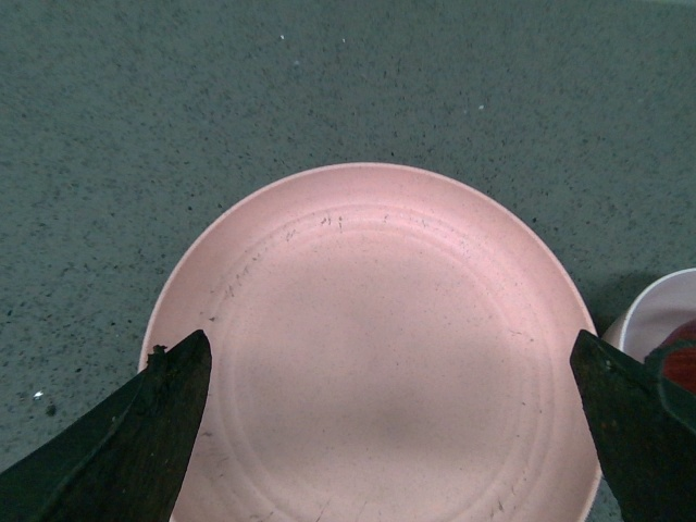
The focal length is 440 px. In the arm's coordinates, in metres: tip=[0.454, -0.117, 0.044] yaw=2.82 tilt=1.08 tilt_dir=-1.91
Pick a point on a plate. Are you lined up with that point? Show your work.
Plate: at (389, 321)
Spot straight below the gripper: (353, 446)
Offset right in the picture: about 0.020 m
Offset up in the picture: about 0.065 m
Picture right, in the arm's axes = (cos(yaw), sin(yaw)) = (cos(2.82), sin(2.82)) = (-0.949, 0.316)
Picture up, in the arm's axes = (-sin(yaw), cos(yaw)) = (-0.316, -0.949)
Move = offset right * picture right + offset up * picture up = 0.020 * (-0.949, 0.316) + 0.065 * (-0.316, -0.949) = (-0.040, -0.055) m
New position = tip + move = (0.454, -0.117) + (-0.040, -0.055) = (0.414, -0.172) m
Distance to move = sqrt((-0.040)^2 + (-0.055)^2) = 0.068 m
Lined up (within 0.02 m)? 0.068 >= 0.02, so no
